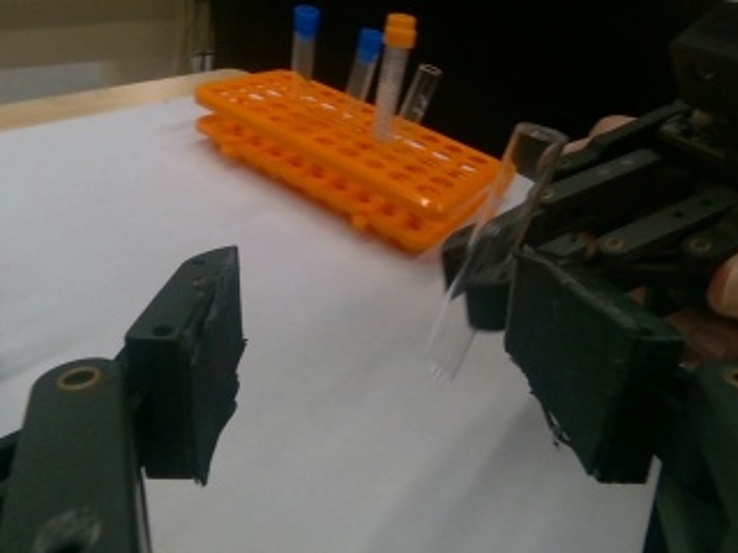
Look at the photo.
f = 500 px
**Question:** At what distance from the camera does point (485, 482) appear?
**Answer:** approximately 9.2 inches

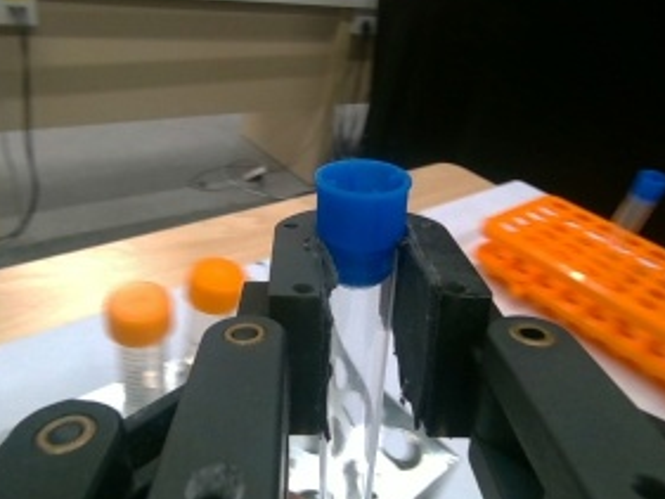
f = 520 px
**Question:** At what distance from the camera does point (1, 372) appear?
**Answer:** approximately 10.8 inches

